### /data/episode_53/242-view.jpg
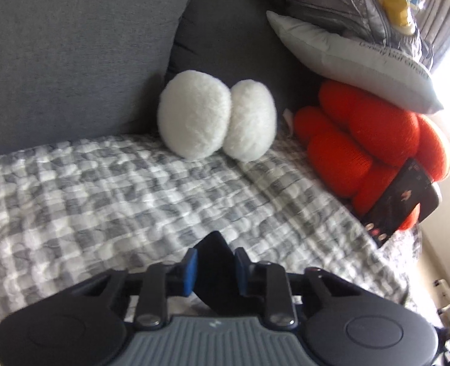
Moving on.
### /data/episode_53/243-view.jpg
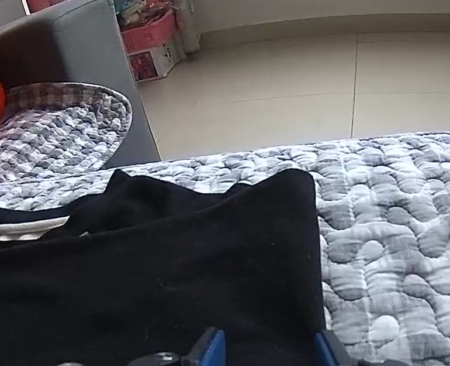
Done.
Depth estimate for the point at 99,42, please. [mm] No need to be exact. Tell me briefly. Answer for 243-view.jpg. Depth: 713 millimetres.
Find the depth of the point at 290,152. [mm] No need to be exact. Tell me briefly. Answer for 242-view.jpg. 418 millimetres from the camera.
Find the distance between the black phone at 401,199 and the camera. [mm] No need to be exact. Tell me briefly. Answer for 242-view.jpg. Maybe 298 millimetres.
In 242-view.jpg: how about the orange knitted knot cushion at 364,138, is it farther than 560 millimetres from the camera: nope
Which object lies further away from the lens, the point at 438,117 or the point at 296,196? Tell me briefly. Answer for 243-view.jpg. The point at 438,117, I'd say.
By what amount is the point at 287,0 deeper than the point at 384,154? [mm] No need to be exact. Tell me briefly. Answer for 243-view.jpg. About 1637 millimetres.
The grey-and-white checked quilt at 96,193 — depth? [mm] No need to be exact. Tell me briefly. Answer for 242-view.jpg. 206 millimetres, roughly.
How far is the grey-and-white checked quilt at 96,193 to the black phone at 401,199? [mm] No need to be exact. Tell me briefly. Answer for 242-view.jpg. 437 millimetres or so.
